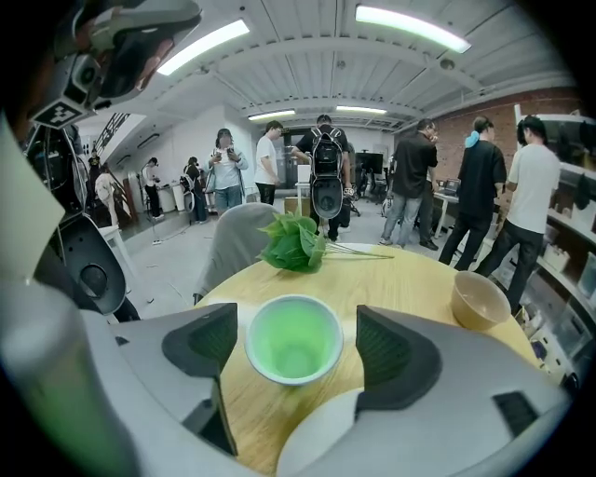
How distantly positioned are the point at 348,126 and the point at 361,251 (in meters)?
5.52

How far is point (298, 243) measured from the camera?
0.892 feet

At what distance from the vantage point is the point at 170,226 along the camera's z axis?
2.68m

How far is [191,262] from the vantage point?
5.729 feet

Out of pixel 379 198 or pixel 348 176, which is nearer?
pixel 348 176

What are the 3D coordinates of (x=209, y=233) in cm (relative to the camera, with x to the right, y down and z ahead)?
(-181.1, -8.1, 265.6)

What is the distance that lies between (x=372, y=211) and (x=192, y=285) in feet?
13.55

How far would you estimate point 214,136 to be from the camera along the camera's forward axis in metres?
2.75

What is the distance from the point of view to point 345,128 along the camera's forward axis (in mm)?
4028

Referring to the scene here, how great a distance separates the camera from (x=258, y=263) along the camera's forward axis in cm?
31.9

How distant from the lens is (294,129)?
460.9 centimetres

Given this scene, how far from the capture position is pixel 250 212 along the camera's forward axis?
1.821ft

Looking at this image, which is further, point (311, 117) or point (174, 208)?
point (311, 117)

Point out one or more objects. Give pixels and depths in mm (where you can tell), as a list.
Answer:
- green cup (293, 338)
- white plate (317, 439)
- leafy green sprig (293, 241): 272 mm
- tan bowl (480, 301)

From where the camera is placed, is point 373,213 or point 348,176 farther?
point 373,213

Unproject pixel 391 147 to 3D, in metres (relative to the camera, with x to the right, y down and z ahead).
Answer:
(3.463, -3.264, 4.049)

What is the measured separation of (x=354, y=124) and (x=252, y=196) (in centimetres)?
418.3

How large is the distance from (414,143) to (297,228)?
1.90 meters
